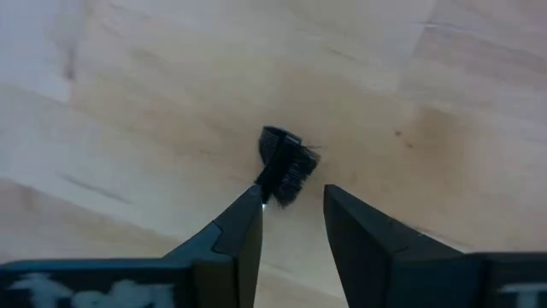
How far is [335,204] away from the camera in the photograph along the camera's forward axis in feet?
0.293

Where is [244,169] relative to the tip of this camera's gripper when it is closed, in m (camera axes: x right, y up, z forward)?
(-0.022, 0.011, 0.007)

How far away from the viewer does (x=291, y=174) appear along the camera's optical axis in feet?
0.360

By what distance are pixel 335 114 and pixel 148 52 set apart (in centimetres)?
7.6

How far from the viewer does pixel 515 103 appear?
0.319ft

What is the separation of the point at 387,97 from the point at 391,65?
0.011 meters

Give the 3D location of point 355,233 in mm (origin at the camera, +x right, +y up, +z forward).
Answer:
(23, -22, 76)

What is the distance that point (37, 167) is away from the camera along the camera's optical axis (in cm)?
12.8

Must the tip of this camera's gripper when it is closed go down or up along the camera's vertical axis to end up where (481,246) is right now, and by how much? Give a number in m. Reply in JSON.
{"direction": "down", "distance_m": 0.020}

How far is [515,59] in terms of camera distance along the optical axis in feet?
0.307

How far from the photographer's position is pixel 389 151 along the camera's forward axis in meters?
0.107

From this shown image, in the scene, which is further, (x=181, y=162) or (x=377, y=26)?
(x=181, y=162)

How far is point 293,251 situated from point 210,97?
76 mm

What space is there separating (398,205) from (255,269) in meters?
0.065

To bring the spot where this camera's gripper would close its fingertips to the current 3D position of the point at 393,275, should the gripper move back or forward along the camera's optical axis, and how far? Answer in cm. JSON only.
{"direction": "back", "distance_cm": 5.1}

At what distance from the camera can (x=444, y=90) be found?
9.9 centimetres

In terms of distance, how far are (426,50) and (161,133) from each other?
0.346 ft

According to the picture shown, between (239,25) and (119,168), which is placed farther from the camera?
(119,168)

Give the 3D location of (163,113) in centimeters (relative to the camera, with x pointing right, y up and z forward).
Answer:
(-4.4, 1.6, 11.4)

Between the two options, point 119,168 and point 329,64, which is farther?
point 119,168

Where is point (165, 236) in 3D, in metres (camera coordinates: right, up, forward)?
(-0.050, -0.040, 0.131)

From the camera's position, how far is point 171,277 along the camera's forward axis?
0.110 ft

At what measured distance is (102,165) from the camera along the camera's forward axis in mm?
124

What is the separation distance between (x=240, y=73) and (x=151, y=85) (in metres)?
0.037

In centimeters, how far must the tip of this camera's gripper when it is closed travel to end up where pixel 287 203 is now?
0.7
